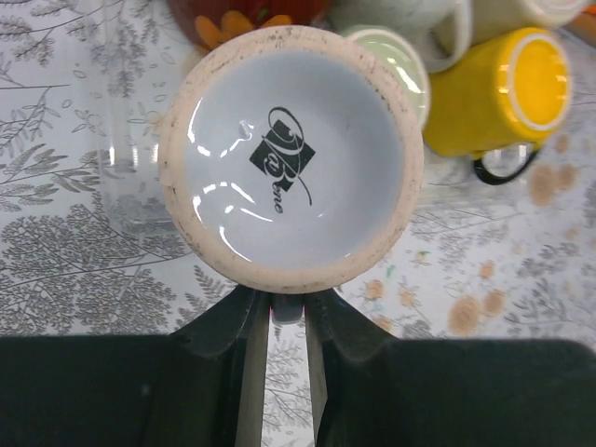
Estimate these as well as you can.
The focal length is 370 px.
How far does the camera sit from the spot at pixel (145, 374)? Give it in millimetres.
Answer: Roughly 32 millimeters.
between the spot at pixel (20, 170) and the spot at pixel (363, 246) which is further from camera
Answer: It's the spot at pixel (20, 170).
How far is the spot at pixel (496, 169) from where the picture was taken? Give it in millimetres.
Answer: It's 371 millimeters away.
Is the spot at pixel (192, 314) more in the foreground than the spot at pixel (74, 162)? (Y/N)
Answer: N
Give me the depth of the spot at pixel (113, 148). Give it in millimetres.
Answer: The camera is 241 millimeters from the spot at pixel (113, 148).
